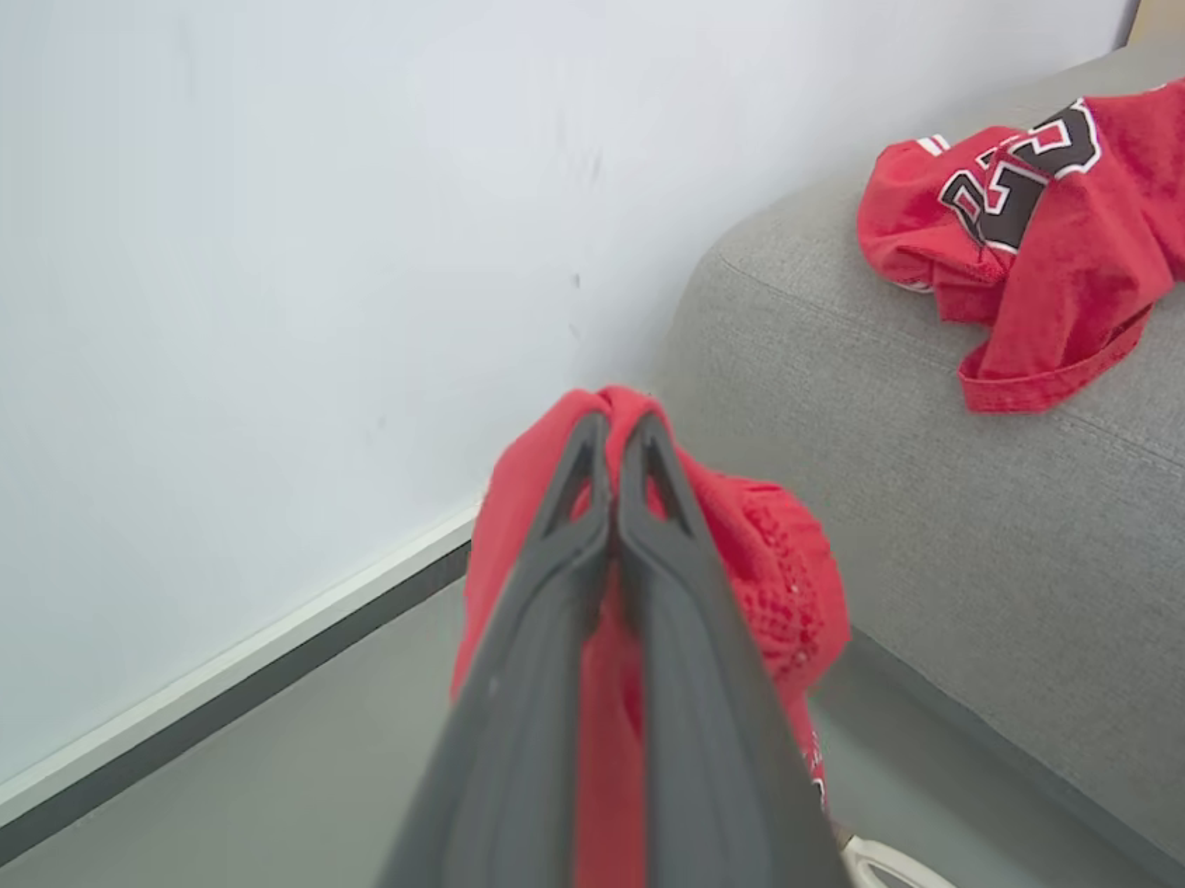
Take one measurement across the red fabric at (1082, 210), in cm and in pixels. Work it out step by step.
Actual span ≈ 13.1 cm
Edge pixels: (1059, 113), (1119, 360)
Span in pixels = √((1119 − 1059)² + (360 − 113)²) = 254 px
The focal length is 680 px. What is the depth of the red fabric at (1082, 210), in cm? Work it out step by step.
Depth = focal length × actual span / span in pixels = 680 × 13.1 / 254 = 35.1 cm
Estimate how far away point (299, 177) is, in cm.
40.8
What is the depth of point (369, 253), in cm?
46.0
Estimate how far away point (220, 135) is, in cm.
37.0
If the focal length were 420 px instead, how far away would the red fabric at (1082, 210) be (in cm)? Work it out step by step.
Depth = focal length × actual span / span in pixels = 420 × 13.1 / 254 = 21.7 cm
